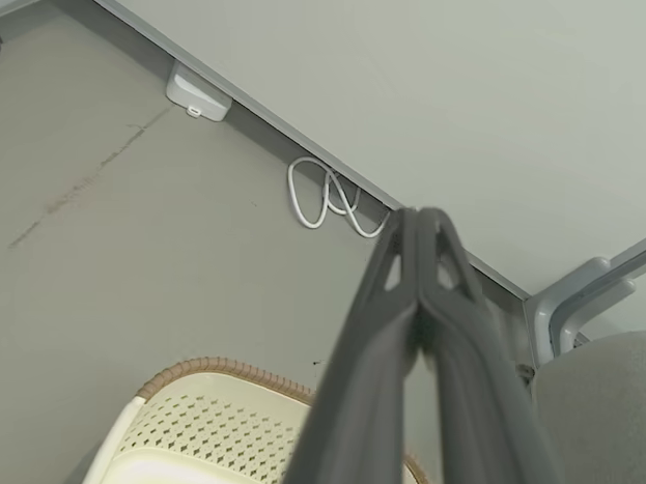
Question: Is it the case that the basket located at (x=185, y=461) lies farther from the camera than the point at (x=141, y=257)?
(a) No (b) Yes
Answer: a

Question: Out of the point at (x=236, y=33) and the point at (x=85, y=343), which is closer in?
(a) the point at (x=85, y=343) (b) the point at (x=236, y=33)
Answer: a

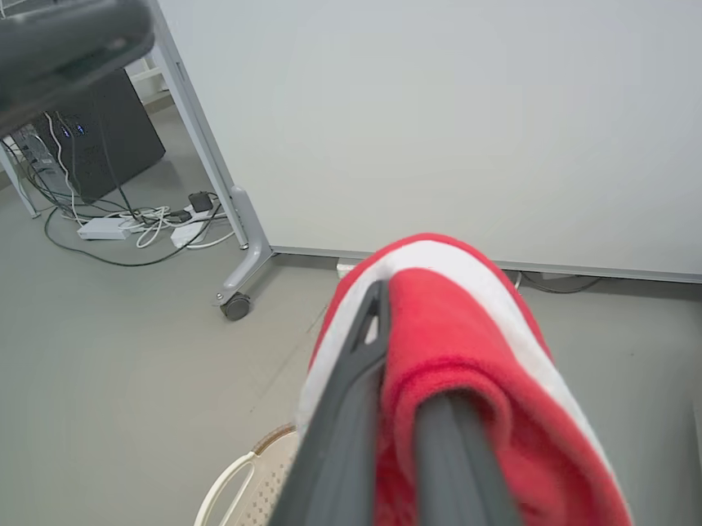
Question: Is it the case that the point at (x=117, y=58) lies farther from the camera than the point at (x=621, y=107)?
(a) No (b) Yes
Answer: a

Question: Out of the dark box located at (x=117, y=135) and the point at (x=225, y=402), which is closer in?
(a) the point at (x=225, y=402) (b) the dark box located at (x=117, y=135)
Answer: a

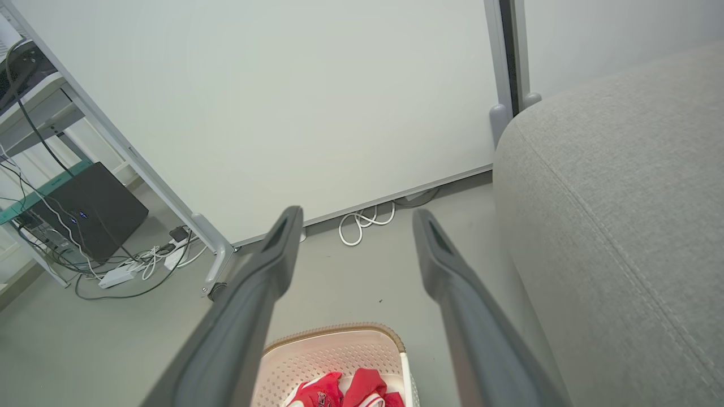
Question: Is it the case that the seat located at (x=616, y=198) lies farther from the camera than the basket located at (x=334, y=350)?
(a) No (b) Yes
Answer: a

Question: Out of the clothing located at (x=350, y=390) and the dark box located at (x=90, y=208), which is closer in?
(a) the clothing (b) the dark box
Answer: a

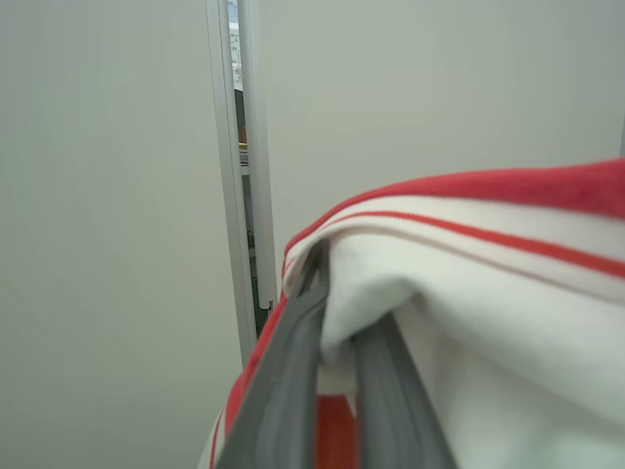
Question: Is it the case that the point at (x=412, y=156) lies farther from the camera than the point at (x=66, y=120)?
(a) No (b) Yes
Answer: b

